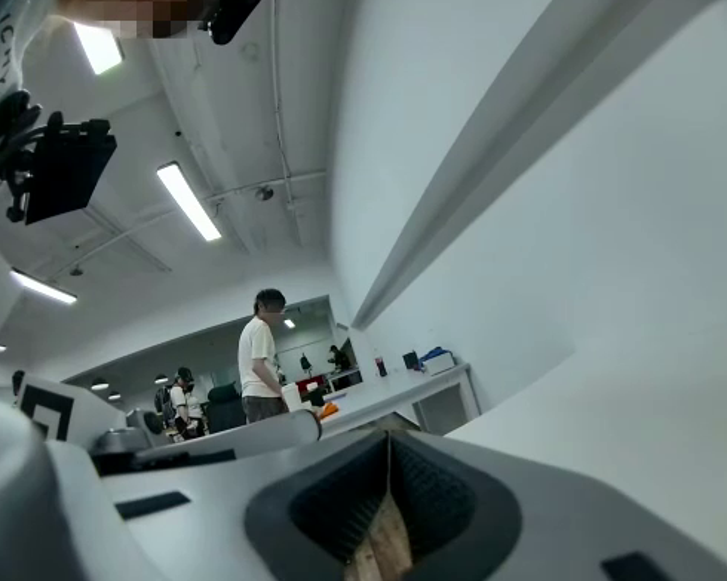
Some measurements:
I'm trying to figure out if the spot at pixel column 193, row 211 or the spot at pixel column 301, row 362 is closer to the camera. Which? spot at pixel column 193, row 211
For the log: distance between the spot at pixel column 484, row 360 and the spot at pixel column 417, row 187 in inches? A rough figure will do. 32
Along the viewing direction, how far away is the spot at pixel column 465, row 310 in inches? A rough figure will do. 39
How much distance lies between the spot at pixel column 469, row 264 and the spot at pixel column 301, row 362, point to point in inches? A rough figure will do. 169
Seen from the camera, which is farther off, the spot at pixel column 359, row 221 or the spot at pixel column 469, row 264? spot at pixel column 359, row 221
